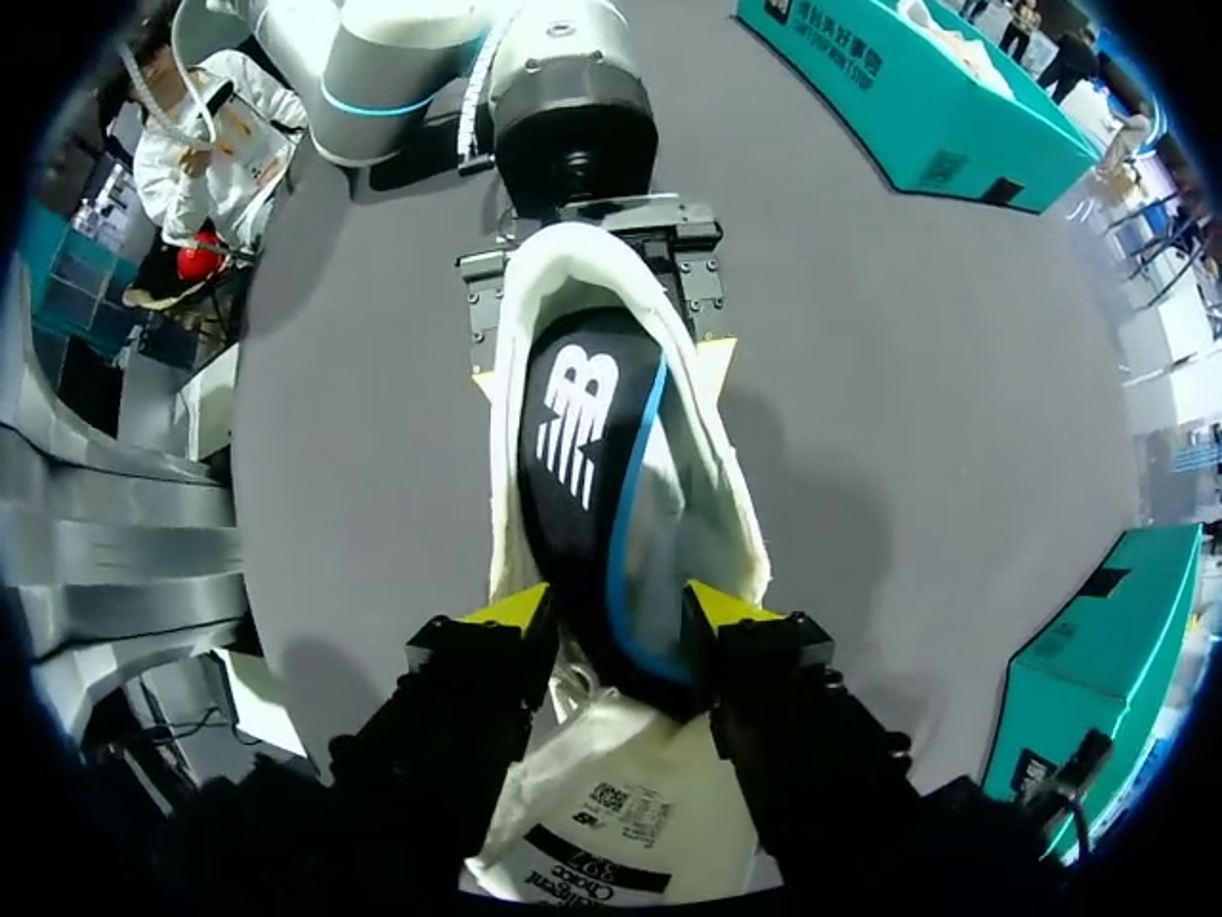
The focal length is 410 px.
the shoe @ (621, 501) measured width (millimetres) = 82
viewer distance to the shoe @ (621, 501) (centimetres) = 13
